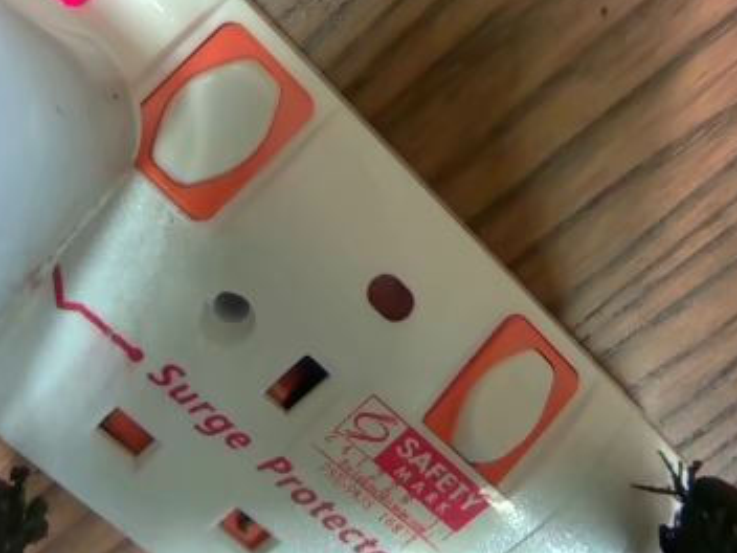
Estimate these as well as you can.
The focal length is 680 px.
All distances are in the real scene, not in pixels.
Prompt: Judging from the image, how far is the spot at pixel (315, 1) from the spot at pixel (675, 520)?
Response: 9 centimetres.

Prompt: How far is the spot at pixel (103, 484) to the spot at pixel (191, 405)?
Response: 2 centimetres.

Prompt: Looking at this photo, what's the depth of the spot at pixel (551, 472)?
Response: 10 centimetres.

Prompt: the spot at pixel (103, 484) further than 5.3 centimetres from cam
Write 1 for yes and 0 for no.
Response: 1

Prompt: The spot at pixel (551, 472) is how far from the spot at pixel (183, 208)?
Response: 6 centimetres.

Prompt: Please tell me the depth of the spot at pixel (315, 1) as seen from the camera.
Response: 10 centimetres.

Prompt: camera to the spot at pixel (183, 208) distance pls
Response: 8 centimetres.

